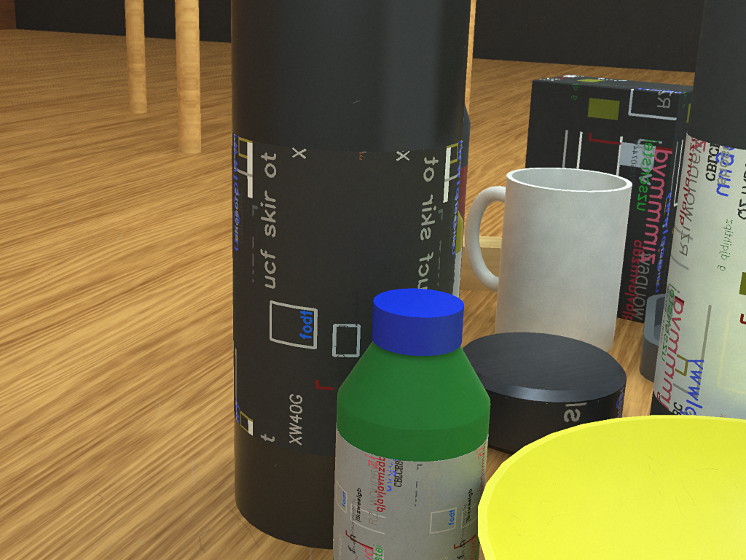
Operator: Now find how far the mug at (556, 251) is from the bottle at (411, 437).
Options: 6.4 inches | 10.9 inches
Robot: 10.9 inches
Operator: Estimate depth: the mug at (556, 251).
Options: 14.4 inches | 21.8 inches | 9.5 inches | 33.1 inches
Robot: 21.8 inches
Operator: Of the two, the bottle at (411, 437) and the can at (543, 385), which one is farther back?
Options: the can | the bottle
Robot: the can
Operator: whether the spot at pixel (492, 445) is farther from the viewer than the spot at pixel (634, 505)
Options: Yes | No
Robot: Yes
